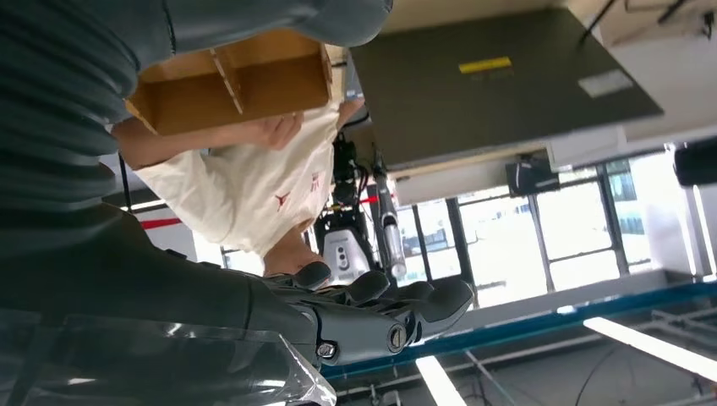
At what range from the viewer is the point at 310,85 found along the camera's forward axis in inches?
15.57

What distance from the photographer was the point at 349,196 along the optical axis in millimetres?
2066

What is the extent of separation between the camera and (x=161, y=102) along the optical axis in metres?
0.389

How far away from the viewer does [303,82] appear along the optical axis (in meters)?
0.395

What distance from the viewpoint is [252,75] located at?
39.5cm

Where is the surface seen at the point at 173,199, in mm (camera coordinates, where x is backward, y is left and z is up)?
(-749, 379, 17)

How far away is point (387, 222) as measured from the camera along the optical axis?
206.6cm

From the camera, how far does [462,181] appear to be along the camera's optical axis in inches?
126.19

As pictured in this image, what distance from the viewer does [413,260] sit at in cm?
546.4

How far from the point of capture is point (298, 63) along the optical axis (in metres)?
0.398
